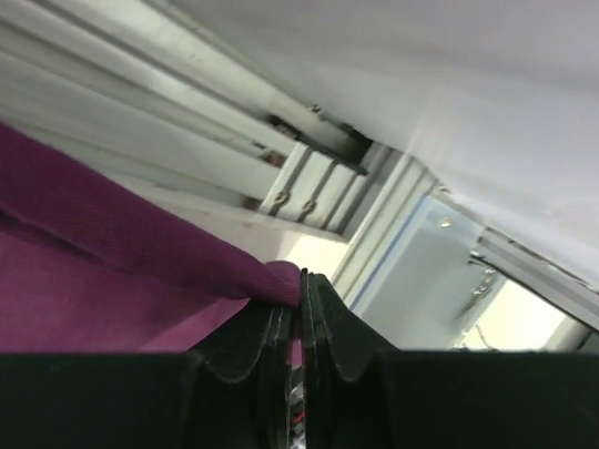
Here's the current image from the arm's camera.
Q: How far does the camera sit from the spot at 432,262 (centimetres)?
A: I'd estimate 46.4 cm.
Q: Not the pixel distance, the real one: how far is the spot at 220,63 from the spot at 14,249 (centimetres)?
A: 11.7 cm or so.
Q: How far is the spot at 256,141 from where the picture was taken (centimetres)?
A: Around 23.5 cm.
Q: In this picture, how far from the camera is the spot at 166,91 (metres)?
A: It's about 0.185 m away.
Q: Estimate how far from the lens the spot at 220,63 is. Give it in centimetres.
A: 20.2 cm.
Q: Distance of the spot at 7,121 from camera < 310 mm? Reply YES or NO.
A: YES
